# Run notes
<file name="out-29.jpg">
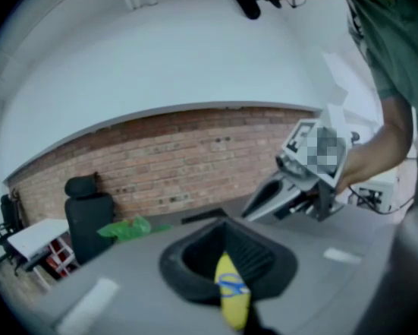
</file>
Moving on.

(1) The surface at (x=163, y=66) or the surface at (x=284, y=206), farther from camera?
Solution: The surface at (x=163, y=66).
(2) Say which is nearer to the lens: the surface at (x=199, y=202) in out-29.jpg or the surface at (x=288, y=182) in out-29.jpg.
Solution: The surface at (x=288, y=182) in out-29.jpg.
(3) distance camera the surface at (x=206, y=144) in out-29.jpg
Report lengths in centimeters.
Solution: Approximately 77.3 centimetres.
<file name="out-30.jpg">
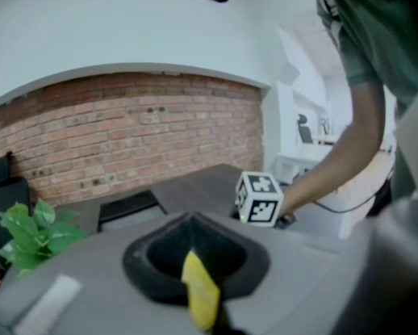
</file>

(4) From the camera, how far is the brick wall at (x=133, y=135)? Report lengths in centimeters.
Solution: Approximately 57.6 centimetres.
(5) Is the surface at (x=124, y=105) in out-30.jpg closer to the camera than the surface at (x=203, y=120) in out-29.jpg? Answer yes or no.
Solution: Yes.
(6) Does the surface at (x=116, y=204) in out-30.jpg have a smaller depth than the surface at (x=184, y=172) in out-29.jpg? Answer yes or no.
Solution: Yes.
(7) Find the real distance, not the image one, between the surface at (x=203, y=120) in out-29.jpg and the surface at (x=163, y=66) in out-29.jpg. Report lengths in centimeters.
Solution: Approximately 45.3 centimetres.
